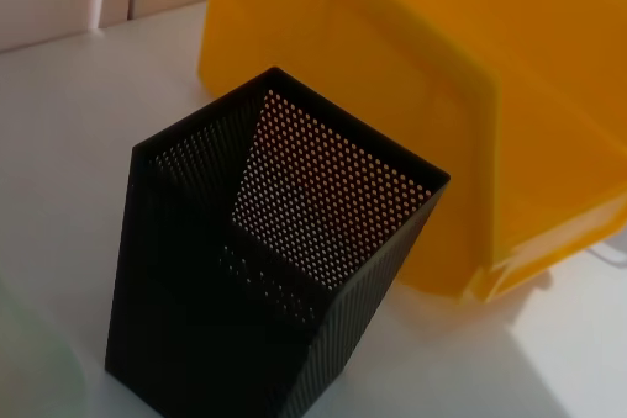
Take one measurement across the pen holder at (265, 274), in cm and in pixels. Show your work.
Physical size ≈ 12.8 cm
Edges: (147, 404), (334, 104)
Apparent size = √((334 - 147)² + (404 - 104)²) = 354 px
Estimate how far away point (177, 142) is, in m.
0.225
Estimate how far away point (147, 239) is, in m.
0.228
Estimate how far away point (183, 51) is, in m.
0.443
